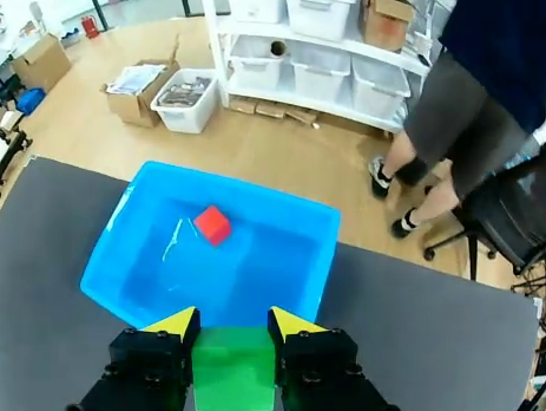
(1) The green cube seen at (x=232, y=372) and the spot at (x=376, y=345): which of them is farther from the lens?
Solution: spot at (x=376, y=345)
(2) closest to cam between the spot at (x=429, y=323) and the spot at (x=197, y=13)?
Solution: spot at (x=429, y=323)
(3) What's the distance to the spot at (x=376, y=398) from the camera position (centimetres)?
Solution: 5.3
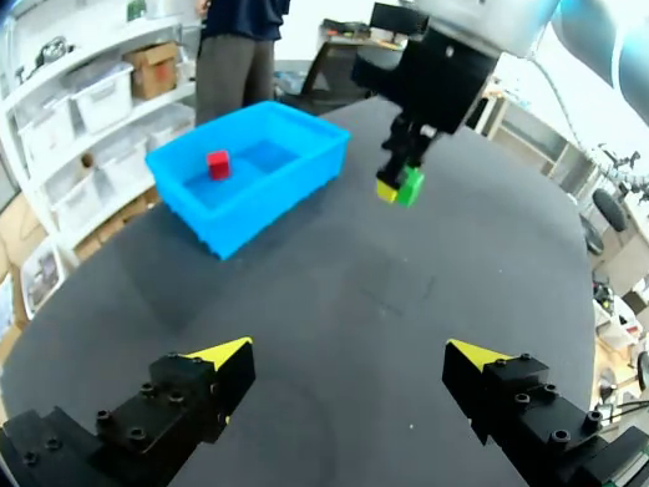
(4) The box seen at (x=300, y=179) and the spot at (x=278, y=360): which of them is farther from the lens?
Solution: box seen at (x=300, y=179)
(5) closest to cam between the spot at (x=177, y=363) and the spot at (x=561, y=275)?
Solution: spot at (x=177, y=363)
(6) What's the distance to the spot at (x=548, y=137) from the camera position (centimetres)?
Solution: 185.8
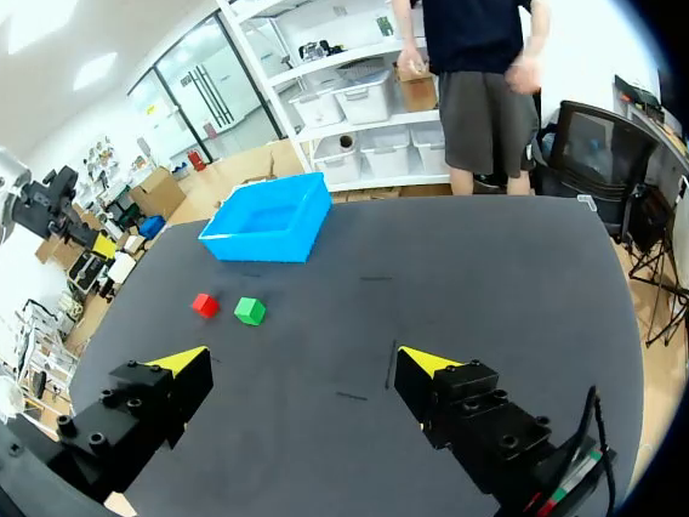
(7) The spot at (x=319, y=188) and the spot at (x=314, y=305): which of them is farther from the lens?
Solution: spot at (x=319, y=188)
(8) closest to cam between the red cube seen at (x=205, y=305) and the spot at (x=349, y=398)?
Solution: spot at (x=349, y=398)
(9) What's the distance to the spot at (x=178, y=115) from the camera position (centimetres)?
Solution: 303.0
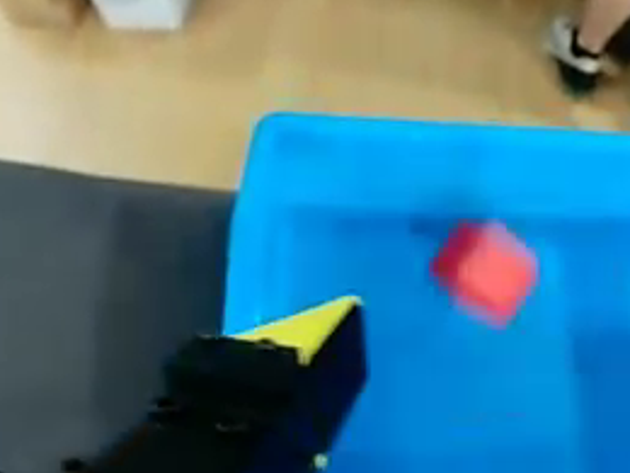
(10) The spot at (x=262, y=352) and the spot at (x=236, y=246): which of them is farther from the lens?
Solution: spot at (x=236, y=246)
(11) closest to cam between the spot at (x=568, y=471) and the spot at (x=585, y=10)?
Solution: spot at (x=568, y=471)
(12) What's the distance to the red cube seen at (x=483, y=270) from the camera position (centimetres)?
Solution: 20.1
